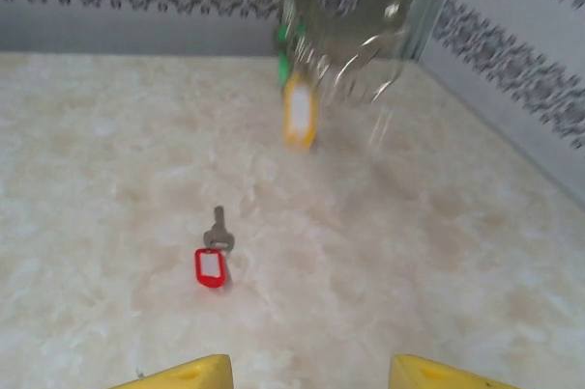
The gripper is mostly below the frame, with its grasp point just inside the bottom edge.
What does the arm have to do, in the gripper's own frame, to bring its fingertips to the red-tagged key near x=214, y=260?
left 76 millimeters, down 81 millimeters, forward 194 millimeters

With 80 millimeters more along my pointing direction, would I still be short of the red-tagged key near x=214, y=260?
yes

